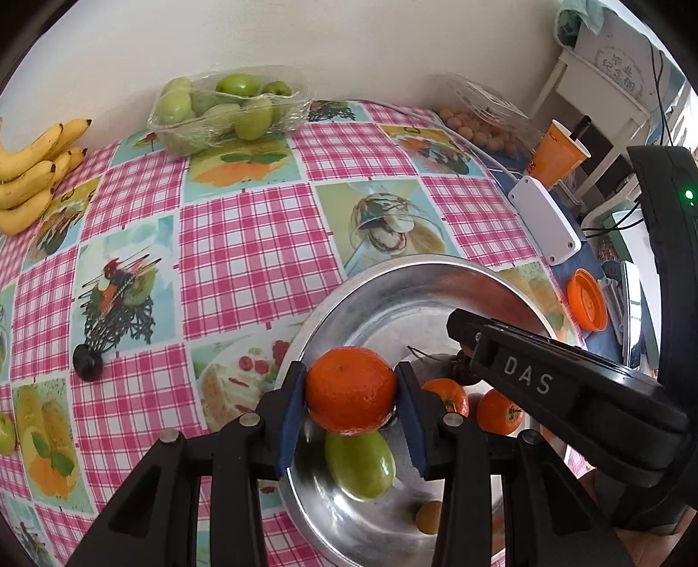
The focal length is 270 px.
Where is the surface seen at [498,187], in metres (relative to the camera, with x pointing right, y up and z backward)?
(0.206, 0.135, -0.318)

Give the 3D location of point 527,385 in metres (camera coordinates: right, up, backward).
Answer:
(0.049, -0.027, -0.059)

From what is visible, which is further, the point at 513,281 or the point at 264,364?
the point at 513,281

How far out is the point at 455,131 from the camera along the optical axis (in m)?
0.371

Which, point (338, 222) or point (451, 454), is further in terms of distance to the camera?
point (338, 222)

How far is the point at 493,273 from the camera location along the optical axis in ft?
0.641

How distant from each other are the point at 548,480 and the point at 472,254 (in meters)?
0.227

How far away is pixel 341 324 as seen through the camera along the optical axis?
0.166 metres

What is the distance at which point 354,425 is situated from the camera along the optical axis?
97 mm

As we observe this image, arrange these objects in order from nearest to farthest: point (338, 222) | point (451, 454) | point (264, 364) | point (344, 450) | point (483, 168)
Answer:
point (451, 454) → point (344, 450) → point (264, 364) → point (338, 222) → point (483, 168)

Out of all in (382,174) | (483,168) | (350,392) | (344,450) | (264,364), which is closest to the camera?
(350,392)

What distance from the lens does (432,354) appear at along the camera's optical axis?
189 mm

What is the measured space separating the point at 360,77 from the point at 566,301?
0.424 m

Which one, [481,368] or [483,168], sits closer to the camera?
[481,368]

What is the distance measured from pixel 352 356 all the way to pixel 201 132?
0.850 ft

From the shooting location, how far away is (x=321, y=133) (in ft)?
0.976

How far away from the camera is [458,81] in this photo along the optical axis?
32.3 centimetres

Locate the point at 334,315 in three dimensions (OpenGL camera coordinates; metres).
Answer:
(-0.008, -0.019, -0.158)

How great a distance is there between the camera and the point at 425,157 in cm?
30.4

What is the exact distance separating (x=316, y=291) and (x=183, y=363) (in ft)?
0.357

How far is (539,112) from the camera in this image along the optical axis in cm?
40.2

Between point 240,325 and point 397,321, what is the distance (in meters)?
0.111

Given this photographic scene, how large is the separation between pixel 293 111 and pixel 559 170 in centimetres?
39.2
